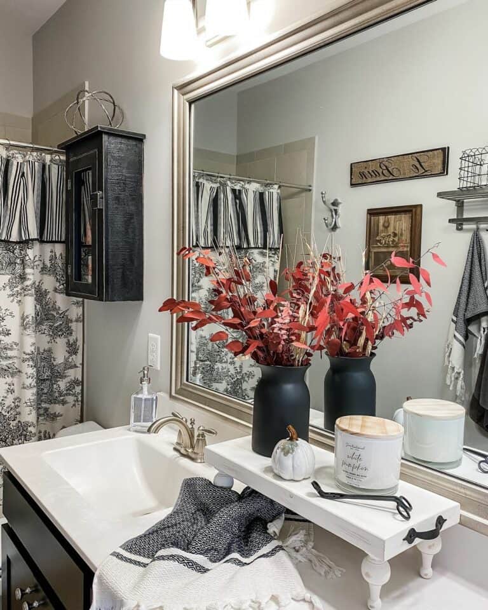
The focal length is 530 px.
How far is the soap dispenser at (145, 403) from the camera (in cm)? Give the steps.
Opposite edges: (145, 366), (142, 432)
Real size ≈ 20.9 cm
Size in pixels = √((145 − 142)² + (432 − 366)²) = 66 px
Depth = focal length × real size / size in pixels = 530 × 20.9 / 66 = 167.8 cm
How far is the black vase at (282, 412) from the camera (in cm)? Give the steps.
Opposite edges: (271, 366), (269, 457)
Real size ≈ 18.0 cm
Size in pixels = √((271 − 269)² + (457 − 366)²) = 91 px
Depth = focal length × real size / size in pixels = 530 × 18.0 / 91 = 104.8 cm
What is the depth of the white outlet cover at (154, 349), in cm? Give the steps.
Opposite edges: (154, 334), (154, 369)
Real size ≈ 12.1 cm
Size in pixels = 369 − 334 = 35 px
Depth = focal length × real size / size in pixels = 530 × 12.1 / 35 = 183.2 cm
